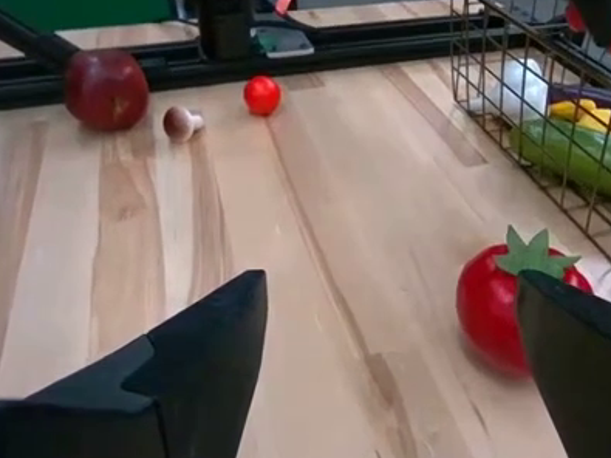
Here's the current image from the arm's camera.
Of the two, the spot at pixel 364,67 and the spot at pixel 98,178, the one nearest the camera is the spot at pixel 98,178.
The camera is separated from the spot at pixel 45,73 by 20 inches.
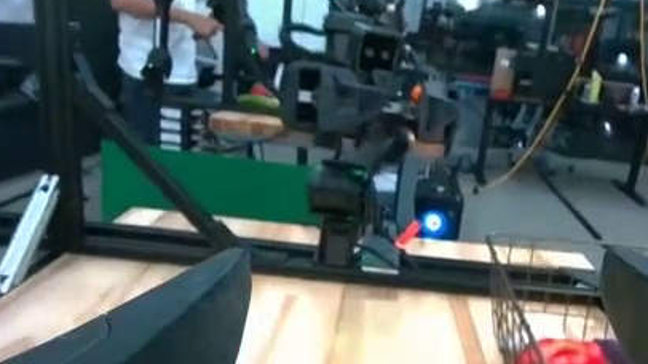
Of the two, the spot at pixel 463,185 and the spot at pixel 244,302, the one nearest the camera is the spot at pixel 244,302.
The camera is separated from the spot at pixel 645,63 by 157 inches.
